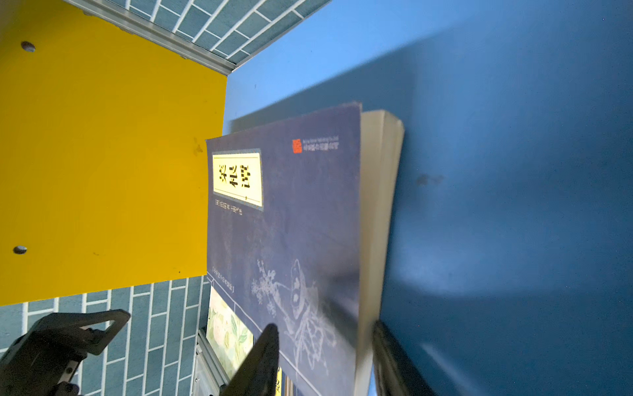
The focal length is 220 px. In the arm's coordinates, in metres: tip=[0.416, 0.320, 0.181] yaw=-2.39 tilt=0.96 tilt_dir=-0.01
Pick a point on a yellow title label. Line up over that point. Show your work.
Yellow title label: at (236, 168)
Going straight down, the gripper lands at: (320, 334)
Gap right in the picture ~ -0.081 m
Gap up in the picture ~ 0.084 m
Picture right, in the arm's axes = (cos(yaw), sin(yaw)) = (cos(-2.39), sin(-2.39)) = (-0.731, -0.683)
Picture up, in the arm's axes = (-sin(yaw), cos(yaw)) = (0.683, -0.731)
Move = gap right * picture right + gap up * picture up = -0.081 * (-0.731, -0.683) + 0.084 * (0.683, -0.731) = (0.117, -0.006) m
New position = tip + move = (0.416, 0.320) + (0.117, -0.006) = (0.533, 0.314) m
Length of the move = sqrt(0.117**2 + (-0.006)**2) = 0.117 m
Lined up to begin with (within 0.02 m)? 0.117 >= 0.02, so no
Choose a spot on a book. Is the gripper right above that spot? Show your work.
Book: at (302, 175)
Going straight down, the gripper lands at: (320, 334)
Gap right in the picture ~ -0.004 m
Gap up in the picture ~ 0.064 m
Picture right, in the arm's axes = (cos(yaw), sin(yaw)) = (cos(-2.39), sin(-2.39)) = (-0.731, -0.683)
Picture up, in the arm's axes = (-sin(yaw), cos(yaw)) = (0.683, -0.731)
Move = gap right * picture right + gap up * picture up = -0.004 * (-0.731, -0.683) + 0.064 * (0.683, -0.731) = (0.047, -0.044) m
New position = tip + move = (0.416, 0.320) + (0.047, -0.044) = (0.463, 0.276) m
Length of the move = sqrt(0.047**2 + (-0.044)**2) = 0.064 m
Lined up (within 0.02 m)? 0.064 >= 0.02, so no
